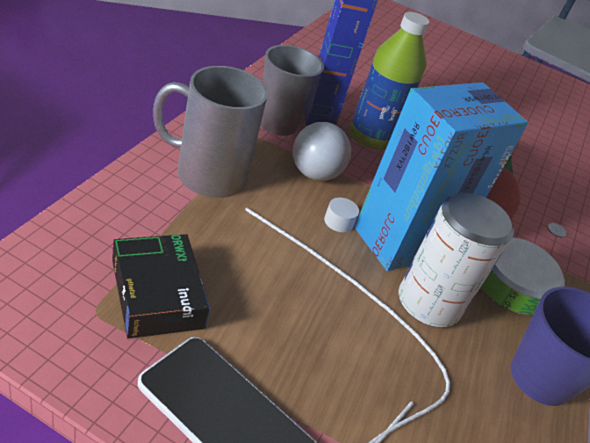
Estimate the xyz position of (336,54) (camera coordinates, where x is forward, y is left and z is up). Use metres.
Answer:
(0.768, -0.049, 0.197)

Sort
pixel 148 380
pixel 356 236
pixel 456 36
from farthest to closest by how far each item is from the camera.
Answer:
pixel 456 36 → pixel 356 236 → pixel 148 380

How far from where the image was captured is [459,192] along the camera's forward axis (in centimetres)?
63.0

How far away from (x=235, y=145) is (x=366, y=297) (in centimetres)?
20.0

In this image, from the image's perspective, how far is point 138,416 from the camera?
0.492 meters

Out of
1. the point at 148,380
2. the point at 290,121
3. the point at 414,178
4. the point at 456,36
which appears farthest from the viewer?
the point at 456,36

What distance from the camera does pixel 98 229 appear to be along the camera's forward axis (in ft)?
2.040

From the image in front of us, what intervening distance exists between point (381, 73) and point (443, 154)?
23.4cm

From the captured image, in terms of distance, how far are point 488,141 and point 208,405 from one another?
33.6cm

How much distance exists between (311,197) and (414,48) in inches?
8.33

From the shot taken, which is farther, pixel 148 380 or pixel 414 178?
pixel 414 178

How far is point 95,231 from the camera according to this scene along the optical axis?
0.619m

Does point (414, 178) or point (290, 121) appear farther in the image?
point (290, 121)

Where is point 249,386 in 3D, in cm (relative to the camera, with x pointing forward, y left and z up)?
(52.5, 3.7, -13.3)

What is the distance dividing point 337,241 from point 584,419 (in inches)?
11.17

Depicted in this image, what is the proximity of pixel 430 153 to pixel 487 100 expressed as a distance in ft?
0.267

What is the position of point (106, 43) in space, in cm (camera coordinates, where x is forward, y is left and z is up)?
(251.5, 73.6, 69.5)

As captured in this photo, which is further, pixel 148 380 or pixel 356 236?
pixel 356 236

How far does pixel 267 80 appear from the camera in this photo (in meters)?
0.766

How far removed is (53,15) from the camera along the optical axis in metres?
2.579

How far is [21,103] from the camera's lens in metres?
2.119

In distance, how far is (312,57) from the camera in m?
0.791

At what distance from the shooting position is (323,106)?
32.17 inches
